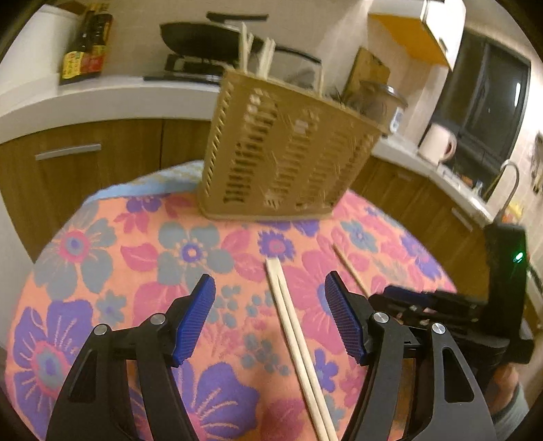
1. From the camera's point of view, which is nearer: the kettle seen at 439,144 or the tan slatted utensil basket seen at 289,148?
The tan slatted utensil basket.
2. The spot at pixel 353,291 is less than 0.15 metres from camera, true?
No.
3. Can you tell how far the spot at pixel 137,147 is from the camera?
About 0.277 metres.
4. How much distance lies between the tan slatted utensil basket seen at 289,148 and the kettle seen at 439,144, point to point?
About 1.165 metres.
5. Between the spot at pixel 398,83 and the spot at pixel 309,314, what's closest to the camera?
The spot at pixel 309,314.
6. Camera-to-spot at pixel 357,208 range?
About 0.345 metres.
